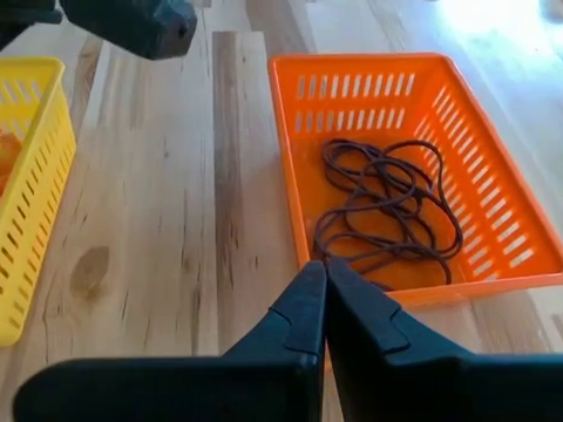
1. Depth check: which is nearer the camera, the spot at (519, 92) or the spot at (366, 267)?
the spot at (366, 267)
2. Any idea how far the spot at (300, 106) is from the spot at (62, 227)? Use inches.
6.1 in
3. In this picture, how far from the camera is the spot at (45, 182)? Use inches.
7.7 in
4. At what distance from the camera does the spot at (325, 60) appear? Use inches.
8.7 in
